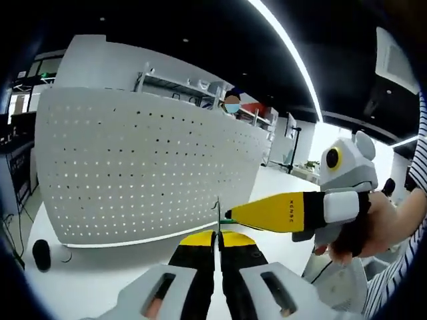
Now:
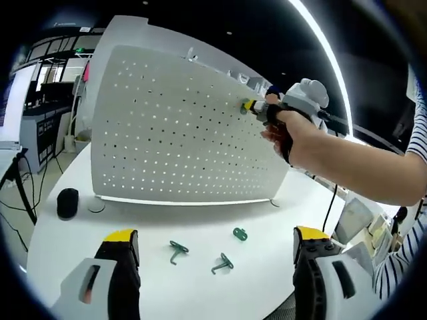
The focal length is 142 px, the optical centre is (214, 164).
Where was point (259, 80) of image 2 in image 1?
[220, 84]
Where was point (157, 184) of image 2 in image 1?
[118, 220]
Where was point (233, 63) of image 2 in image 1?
[192, 71]
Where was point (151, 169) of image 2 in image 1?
[109, 206]
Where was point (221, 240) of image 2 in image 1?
hidden
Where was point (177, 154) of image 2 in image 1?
[128, 186]
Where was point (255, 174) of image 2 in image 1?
[222, 187]
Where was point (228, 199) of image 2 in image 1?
[198, 218]
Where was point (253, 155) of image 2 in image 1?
[215, 169]
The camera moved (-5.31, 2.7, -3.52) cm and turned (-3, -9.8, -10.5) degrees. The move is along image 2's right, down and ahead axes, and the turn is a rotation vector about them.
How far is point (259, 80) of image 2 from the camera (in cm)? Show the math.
In image 1: (220, 84)
Lens distortion: too large to triangulate
Estimated depth ≈ 250.4 cm
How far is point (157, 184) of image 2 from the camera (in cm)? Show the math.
In image 1: (118, 220)
Lens distortion: too large to triangulate
Estimated depth ≈ 33.9 cm
